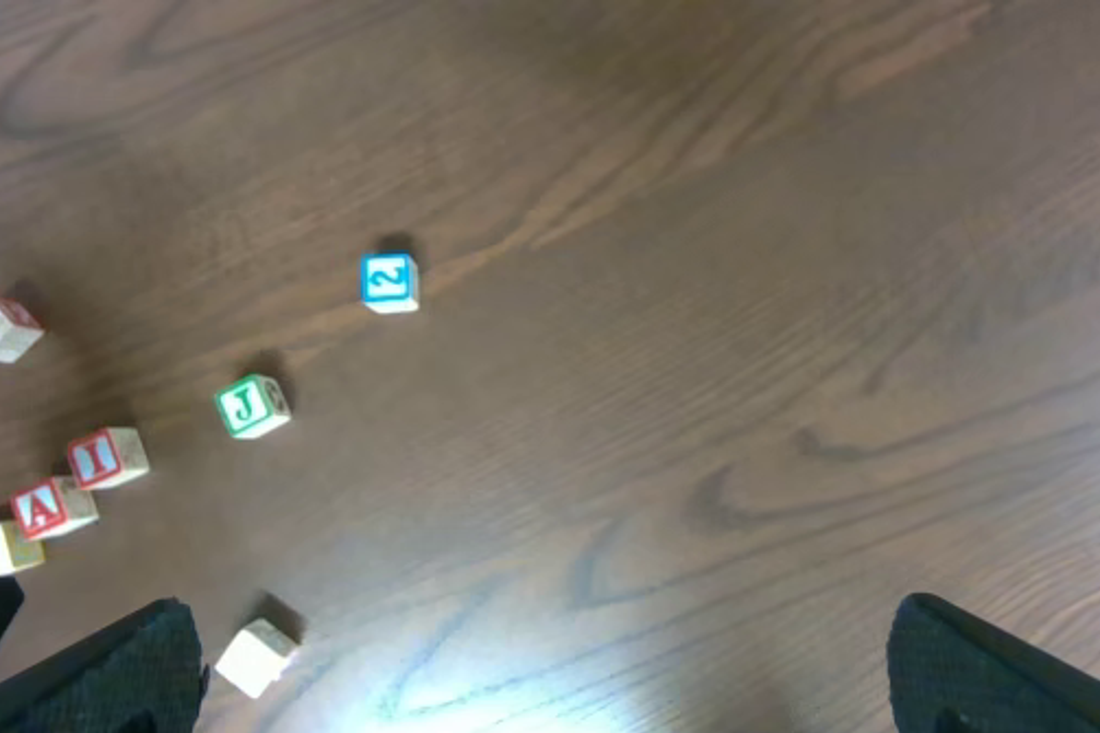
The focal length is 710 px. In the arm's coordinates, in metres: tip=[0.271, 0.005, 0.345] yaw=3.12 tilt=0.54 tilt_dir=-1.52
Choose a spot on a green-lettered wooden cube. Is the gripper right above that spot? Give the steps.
Green-lettered wooden cube: at (250, 403)
Spot straight below the gripper: (560, 511)
Error right in the image: about -0.189 m
Error up in the image: about 0.064 m
Image right, in the arm's axes = (cos(yaw), sin(yaw)) = (cos(3.12), sin(3.12)) = (-1.000, 0.022)
Image up, in the arm's axes = (-sin(yaw), cos(yaw)) = (-0.022, -1.000)
Move = error right * image right + error up * image up = -0.189 * (-1.000, 0.022) + 0.064 * (-0.022, -1.000) = (0.188, -0.068) m
New position = tip + move = (0.271, 0.005) + (0.188, -0.068) = (0.459, -0.063) m
Length of the move = sqrt(0.188^2 + (-0.068)^2) = 0.200 m
Lined up (within 0.02 m)? 0.200 >= 0.02, so no
